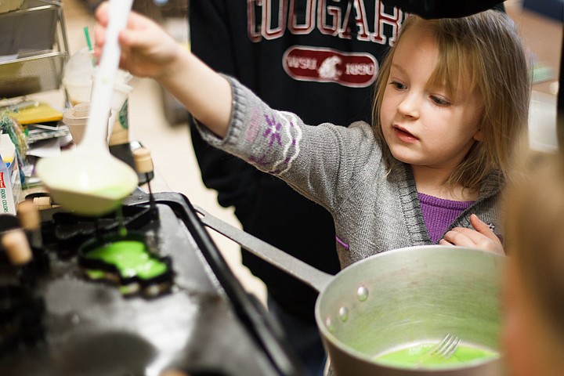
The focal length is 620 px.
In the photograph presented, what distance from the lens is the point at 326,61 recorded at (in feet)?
4.24

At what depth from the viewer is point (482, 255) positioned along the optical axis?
2.47 feet

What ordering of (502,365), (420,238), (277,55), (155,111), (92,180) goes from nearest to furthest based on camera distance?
(502,365)
(92,180)
(420,238)
(277,55)
(155,111)

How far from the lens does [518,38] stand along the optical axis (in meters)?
1.01

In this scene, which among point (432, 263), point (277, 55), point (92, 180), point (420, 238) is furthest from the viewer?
point (277, 55)

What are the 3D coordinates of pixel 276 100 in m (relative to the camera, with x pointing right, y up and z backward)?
(-0.01, 0.19, -1.35)

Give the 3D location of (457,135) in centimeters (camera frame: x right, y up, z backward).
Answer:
(28, 8, -98)

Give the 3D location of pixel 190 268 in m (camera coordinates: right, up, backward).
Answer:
(-0.10, -0.09, -0.68)

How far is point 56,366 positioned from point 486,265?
0.50 meters

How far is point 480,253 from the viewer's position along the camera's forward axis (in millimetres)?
755

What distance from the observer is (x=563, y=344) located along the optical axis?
0.44 meters

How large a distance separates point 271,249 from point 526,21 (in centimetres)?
234

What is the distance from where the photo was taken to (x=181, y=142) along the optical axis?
126 inches

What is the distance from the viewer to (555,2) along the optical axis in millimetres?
2609

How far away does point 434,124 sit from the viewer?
96cm

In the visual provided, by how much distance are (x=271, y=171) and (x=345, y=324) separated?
264 millimetres

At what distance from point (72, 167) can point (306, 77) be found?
0.75 metres

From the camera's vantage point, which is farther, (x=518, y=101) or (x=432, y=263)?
(x=518, y=101)

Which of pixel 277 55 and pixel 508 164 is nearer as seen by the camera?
pixel 508 164

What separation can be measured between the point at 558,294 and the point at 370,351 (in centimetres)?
41

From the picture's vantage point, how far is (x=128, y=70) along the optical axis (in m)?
0.73

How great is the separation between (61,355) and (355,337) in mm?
361

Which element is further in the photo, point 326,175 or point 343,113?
point 343,113
